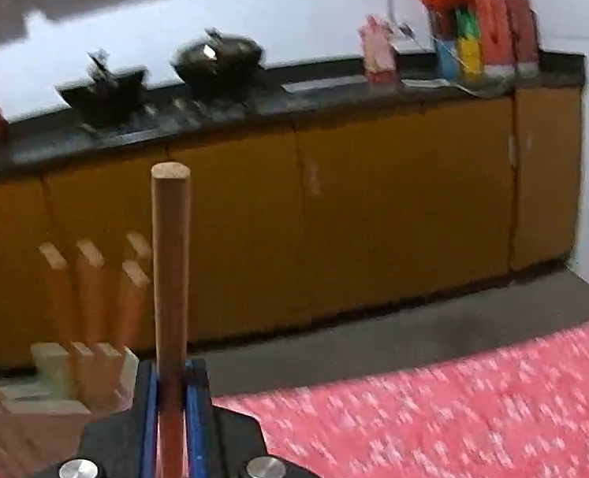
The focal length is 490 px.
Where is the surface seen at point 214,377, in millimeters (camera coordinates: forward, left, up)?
(1434, 236, -424)

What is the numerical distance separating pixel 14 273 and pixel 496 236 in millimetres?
1623

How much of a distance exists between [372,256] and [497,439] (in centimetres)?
119.4

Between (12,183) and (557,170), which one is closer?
(12,183)

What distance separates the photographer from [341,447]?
39.3 centimetres

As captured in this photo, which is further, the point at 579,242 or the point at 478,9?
the point at 579,242

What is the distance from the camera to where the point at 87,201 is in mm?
1293

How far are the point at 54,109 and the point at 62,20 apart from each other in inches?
14.01

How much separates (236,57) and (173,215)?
1466 mm

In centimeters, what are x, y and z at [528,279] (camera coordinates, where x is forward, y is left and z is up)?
(179.5, -95.6, -15.1)

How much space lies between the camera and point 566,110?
1548 millimetres

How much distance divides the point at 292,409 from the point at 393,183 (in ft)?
3.733

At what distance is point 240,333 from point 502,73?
4.380 ft

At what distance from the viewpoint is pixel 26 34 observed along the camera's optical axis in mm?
1545

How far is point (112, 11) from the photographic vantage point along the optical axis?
160.2cm

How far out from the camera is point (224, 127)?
1319 millimetres

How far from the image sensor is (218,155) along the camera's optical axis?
133.8 centimetres

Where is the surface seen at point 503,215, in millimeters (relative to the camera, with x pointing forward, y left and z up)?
(1625, -754, 86)

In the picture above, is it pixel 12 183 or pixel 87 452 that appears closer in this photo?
pixel 87 452

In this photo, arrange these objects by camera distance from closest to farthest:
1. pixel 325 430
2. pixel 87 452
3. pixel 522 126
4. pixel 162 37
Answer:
pixel 87 452 < pixel 325 430 < pixel 522 126 < pixel 162 37

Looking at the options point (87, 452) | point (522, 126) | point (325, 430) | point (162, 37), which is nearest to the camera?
point (87, 452)

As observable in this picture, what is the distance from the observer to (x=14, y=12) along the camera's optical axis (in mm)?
1504

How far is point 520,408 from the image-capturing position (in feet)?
1.348
